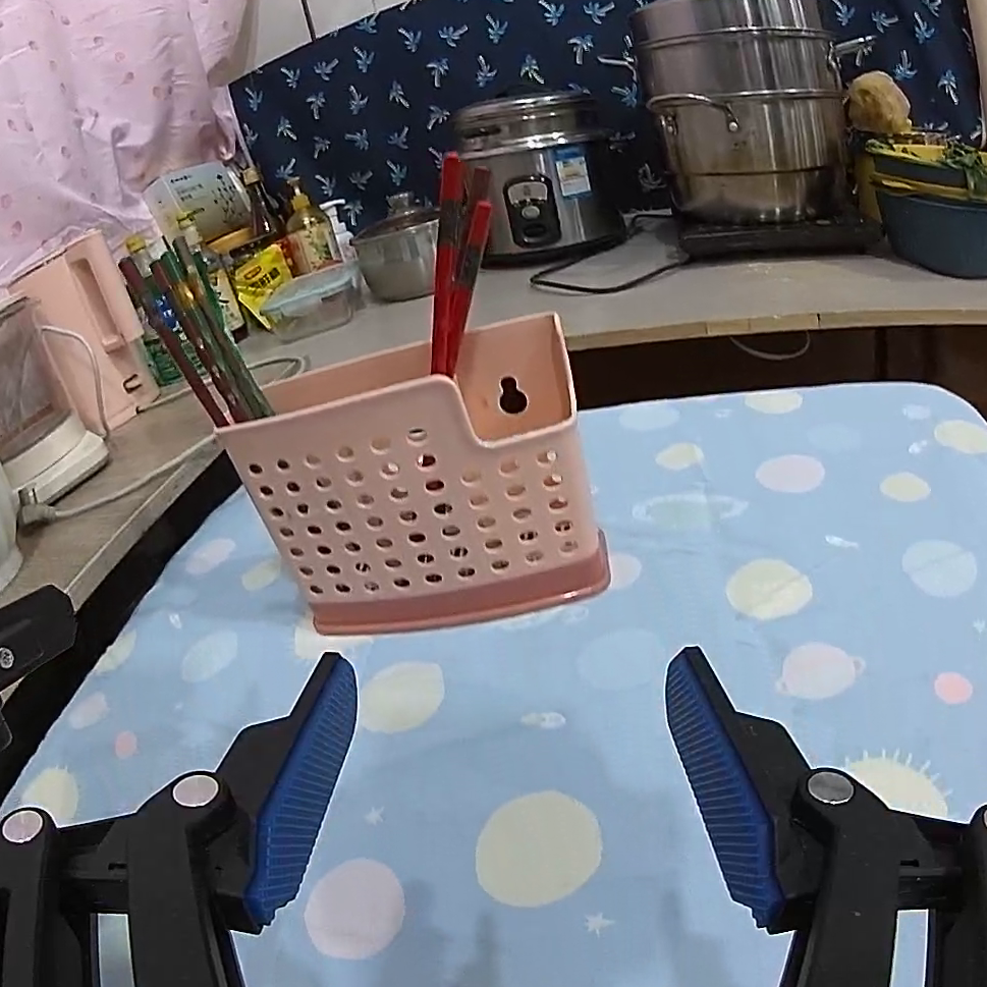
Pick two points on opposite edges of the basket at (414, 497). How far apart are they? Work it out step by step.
Actual size ~ 15.9 cm
Edge pixels: (382, 351), (447, 625)
Apparent size = sqrt((447 - 382)**2 + (625 - 351)**2) = 282 px
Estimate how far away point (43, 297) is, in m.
0.571
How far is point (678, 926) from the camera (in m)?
0.189
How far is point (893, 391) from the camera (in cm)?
45.2
